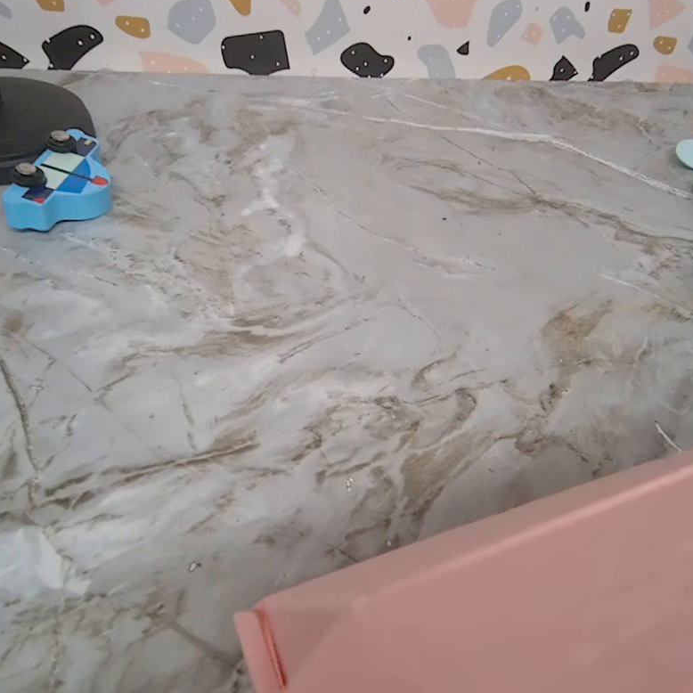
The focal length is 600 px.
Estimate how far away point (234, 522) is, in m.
0.217
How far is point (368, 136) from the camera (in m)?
0.437
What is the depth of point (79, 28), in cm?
48.2
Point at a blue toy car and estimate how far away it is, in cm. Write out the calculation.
Pixel: (62, 188)
Edges: (3, 193), (103, 166)
Size in pixels = √((103 − 3)² + (193 − 166)²) = 104 px
True size ≈ 5.4 cm
Distance = focal length × true size / size in pixels = 600 × 5.4 / 104 = 31.2 cm
